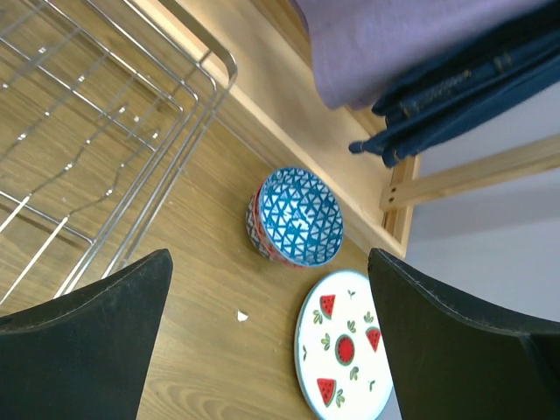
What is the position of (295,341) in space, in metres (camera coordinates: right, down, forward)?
(0.015, 0.155, 0.411)

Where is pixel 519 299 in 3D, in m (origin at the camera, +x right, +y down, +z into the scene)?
(0.336, 0.125, 0.482)

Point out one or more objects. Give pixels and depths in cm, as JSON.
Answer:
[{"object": "blue-patterned bowl", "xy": [302, 214], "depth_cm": 44.3}, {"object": "white watermelon plate", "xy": [346, 346], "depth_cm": 47.4}, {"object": "red-patterned bowl", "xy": [260, 234], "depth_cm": 36.3}]

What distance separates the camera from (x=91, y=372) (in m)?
0.09

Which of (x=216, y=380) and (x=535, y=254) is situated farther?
(x=535, y=254)

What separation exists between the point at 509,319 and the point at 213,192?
359mm

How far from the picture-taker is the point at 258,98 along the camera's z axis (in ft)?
1.58

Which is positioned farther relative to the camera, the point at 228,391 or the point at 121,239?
the point at 228,391

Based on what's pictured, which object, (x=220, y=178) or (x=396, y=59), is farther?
(x=220, y=178)

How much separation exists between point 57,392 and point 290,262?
0.29 m

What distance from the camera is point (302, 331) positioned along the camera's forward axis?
421mm

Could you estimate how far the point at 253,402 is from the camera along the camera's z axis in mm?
372

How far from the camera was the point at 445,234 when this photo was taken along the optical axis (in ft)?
2.10

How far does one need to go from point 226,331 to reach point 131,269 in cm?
27.6

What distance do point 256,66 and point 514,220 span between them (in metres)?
0.48

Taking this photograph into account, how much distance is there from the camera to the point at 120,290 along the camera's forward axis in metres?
0.10

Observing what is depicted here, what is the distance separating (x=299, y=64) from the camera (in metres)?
0.56

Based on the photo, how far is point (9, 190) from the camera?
0.909ft
